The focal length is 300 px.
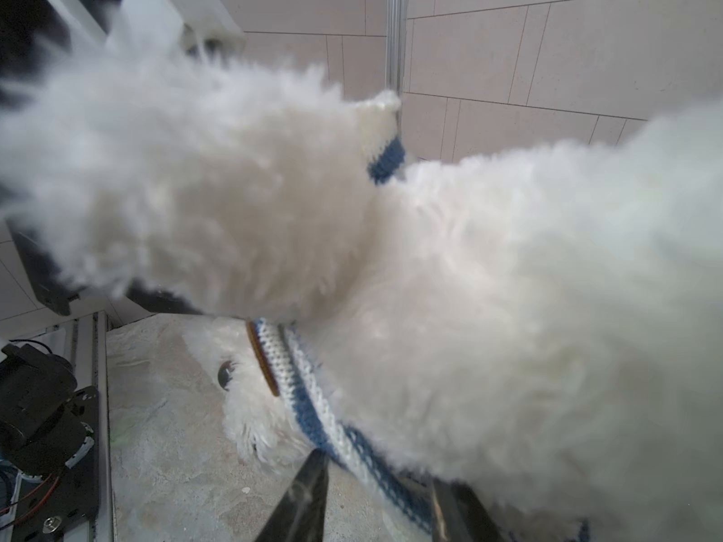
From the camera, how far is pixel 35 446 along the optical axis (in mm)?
340

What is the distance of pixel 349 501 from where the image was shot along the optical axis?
0.34 metres

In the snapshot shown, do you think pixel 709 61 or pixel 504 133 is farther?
pixel 504 133

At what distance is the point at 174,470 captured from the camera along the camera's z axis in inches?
14.82

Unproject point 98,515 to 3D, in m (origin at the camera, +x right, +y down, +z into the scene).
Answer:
(-0.298, 0.260, 0.339)

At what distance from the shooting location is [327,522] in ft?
1.06

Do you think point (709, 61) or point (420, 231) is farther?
point (709, 61)

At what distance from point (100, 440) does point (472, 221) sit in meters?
0.56

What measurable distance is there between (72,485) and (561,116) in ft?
2.77

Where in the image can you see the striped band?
[302,404]

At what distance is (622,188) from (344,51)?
0.80 metres

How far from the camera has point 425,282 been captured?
62 mm

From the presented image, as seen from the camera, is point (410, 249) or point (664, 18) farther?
point (664, 18)

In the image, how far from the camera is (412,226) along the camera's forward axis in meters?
0.07

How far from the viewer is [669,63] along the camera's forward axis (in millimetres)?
397

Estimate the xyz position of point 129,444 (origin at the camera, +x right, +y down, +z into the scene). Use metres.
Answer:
(-0.311, 0.218, 0.407)

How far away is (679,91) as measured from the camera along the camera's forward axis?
0.40 m
